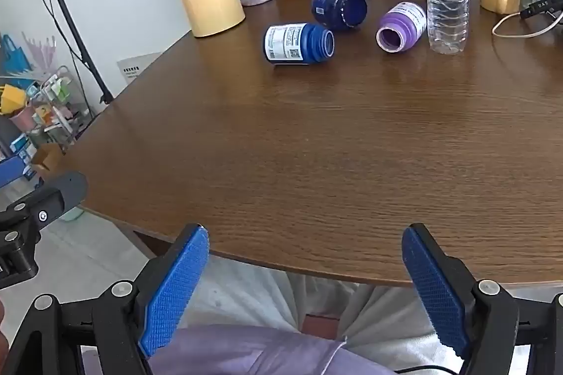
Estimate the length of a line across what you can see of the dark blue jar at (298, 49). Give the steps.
Real size ≈ 6.1 cm
Endpoints: (298, 23), (298, 64)
Size in the image = 64 - 23 = 41 px
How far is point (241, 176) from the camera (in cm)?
31.2
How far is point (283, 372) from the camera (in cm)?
20.0
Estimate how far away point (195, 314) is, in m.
0.33
